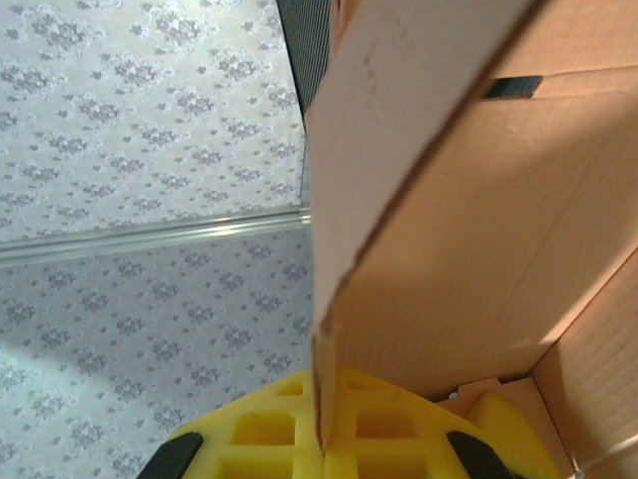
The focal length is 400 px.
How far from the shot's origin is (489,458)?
0.056 meters

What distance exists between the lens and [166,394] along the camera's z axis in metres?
0.682

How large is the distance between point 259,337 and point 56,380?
1.166 ft

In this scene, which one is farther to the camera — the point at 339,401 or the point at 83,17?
the point at 83,17

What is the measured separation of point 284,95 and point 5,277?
0.645 metres

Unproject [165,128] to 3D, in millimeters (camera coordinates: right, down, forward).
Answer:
(-234, -168, 598)

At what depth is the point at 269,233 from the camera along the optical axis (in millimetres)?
856

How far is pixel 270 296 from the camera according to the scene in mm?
786

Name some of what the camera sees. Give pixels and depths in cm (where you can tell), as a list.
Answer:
- patterned wall (148, 149): 62.6 cm
- thin cardboard panel (401, 149)

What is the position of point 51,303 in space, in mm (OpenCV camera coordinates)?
(-505, 121, 740)

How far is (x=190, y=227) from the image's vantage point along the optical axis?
2.693 feet

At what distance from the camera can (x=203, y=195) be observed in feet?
2.499

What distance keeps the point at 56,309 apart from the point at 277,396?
824 mm

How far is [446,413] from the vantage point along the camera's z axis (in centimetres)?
6.9

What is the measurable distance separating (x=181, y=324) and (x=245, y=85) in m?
0.451

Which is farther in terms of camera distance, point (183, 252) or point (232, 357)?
point (183, 252)

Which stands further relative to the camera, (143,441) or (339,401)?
(143,441)

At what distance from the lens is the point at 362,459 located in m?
0.058
